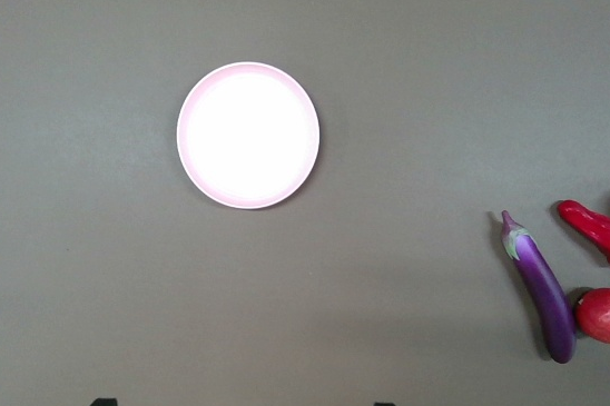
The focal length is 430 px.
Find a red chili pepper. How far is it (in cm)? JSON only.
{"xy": [601, 229], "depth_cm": 60.5}
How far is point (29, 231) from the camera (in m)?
0.650
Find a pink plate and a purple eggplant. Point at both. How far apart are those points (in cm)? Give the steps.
Pink plate: pixel (248, 121), depth ≈ 61.1 cm
Purple eggplant: pixel (538, 276), depth ≈ 60.9 cm
Gap across the image ≈ 46.6 cm
Depth gap = 61.1 - 60.9 = 0.2 cm
Straight-line distance = sqrt(gap across the image^2 + depth gap^2) = sqrt(46.6^2 + 0.2^2) = 46.6 cm
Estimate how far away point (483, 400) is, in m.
0.682
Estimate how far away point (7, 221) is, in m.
0.648
